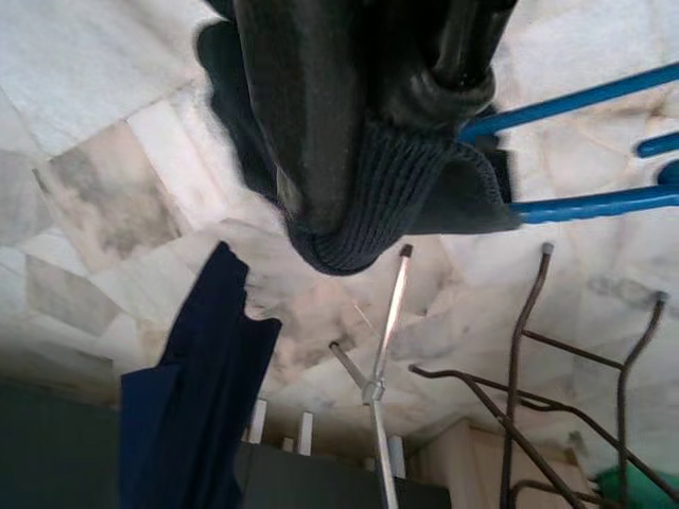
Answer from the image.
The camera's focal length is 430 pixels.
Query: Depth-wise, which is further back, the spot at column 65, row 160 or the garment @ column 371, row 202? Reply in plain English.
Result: Of the spot at column 65, row 160 and the garment @ column 371, row 202, the more remote from the camera is the spot at column 65, row 160.
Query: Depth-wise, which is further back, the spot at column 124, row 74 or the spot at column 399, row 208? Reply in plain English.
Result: Of the spot at column 124, row 74 and the spot at column 399, row 208, the more remote from the camera is the spot at column 124, row 74.
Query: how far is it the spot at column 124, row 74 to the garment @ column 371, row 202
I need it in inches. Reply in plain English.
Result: Measured in 3D, the distance from the spot at column 124, row 74 to the garment @ column 371, row 202 is 38.1 inches.
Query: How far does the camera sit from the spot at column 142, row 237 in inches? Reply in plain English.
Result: The distance from the camera to the spot at column 142, row 237 is 38.3 inches.
